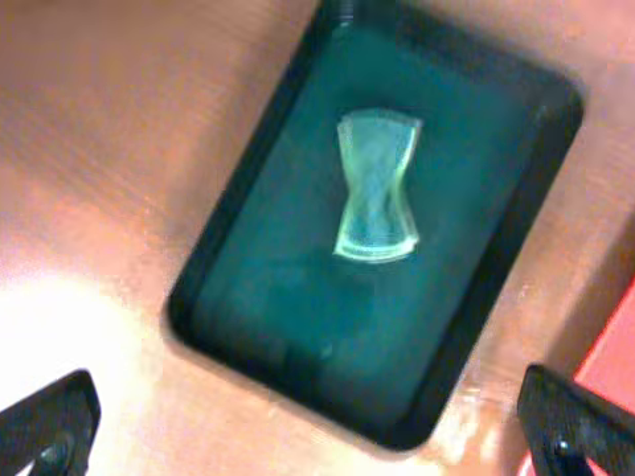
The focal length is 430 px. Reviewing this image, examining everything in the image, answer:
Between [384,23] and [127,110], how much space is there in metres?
0.202

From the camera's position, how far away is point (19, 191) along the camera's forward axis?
320mm

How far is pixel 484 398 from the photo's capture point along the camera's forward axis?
308 mm

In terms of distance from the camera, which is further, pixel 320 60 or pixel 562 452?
pixel 320 60

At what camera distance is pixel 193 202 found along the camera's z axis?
0.318 m

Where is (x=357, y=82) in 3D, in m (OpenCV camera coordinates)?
(0.030, -0.115, 0.319)

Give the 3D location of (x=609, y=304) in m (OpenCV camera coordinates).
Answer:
(0.212, 0.049, 0.312)

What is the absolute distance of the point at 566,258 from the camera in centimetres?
31.4

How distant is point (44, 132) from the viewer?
12.71 inches

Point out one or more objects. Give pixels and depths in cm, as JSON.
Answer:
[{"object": "pale green hourglass-shaped sponge", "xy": [376, 185], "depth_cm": 28.8}]

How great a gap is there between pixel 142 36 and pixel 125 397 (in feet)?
0.894

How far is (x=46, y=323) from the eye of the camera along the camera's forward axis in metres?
0.314

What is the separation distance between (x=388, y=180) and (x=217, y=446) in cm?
22.4

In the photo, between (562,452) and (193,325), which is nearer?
(562,452)

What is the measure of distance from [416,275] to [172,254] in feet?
0.587

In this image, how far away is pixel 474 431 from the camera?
1.007 ft

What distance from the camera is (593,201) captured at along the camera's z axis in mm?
316
